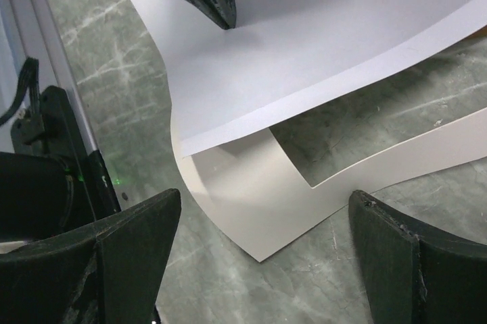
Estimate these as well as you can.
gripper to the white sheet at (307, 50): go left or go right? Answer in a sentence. To reach the white sheet at (307, 50), the hand has to go right.
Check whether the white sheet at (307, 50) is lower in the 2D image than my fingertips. No.
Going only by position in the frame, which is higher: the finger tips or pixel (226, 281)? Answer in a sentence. The finger tips are higher in the frame.
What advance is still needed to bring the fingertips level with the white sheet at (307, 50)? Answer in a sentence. The forward offset of the white sheet at (307, 50) from the gripper's fingertips along the gripper's axis is 81 mm.
